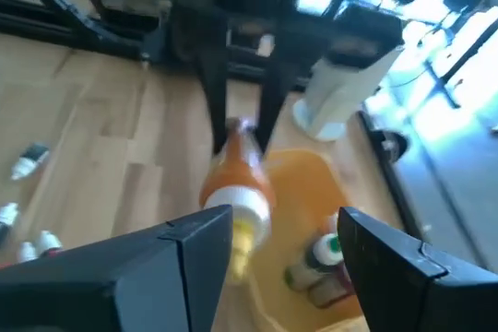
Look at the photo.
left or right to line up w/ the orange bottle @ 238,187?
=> Left.
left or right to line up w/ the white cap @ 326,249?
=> Right.
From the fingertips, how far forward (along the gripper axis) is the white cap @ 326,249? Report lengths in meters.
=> Approximately 0.150 meters.
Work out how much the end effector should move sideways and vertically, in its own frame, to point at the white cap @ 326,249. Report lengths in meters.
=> 0.053 meters to the right and 0.123 meters down.
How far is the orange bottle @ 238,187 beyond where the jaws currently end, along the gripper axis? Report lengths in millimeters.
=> Approximately 19 millimeters.
